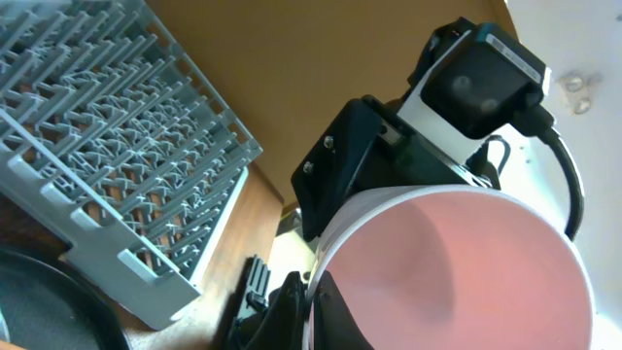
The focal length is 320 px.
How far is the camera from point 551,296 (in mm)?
106

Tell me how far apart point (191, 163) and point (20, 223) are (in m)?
0.32

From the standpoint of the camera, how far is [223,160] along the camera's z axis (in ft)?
2.40

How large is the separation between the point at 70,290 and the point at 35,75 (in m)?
0.32

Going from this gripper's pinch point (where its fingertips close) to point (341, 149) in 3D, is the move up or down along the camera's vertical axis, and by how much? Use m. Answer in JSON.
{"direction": "up", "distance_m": 0.047}

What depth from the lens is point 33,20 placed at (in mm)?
457

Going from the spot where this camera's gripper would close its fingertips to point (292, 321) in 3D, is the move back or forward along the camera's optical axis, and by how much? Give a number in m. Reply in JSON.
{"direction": "back", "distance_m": 0.030}

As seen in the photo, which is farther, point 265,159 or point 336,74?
point 265,159

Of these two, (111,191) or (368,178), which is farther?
(111,191)

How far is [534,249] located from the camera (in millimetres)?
105

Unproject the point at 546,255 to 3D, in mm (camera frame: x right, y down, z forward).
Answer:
(78, 26, 103)

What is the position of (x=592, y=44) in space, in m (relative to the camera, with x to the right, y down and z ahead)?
(1.718, -0.806, 1.914)

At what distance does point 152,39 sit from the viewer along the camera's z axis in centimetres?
65.8

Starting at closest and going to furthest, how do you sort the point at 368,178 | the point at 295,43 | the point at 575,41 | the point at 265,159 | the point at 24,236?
the point at 368,178
the point at 24,236
the point at 295,43
the point at 265,159
the point at 575,41

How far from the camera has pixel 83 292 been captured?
1.214 feet

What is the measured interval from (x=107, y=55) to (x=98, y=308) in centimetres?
44.5

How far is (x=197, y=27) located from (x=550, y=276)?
2.764ft

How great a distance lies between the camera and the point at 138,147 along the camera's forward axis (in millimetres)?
558

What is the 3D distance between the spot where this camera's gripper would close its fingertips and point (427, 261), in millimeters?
73

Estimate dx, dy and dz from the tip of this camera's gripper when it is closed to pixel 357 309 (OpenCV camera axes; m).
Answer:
(0.021, 0.027, 0.047)

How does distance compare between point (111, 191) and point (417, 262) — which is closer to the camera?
point (417, 262)

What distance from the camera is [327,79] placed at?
80.4cm

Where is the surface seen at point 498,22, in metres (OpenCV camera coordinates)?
(0.435, -0.357, 0.729)

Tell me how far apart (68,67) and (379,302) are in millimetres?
599

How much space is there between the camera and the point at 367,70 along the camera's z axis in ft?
2.59

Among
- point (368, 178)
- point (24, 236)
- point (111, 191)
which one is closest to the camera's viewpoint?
point (368, 178)

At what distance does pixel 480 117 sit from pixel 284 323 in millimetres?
153
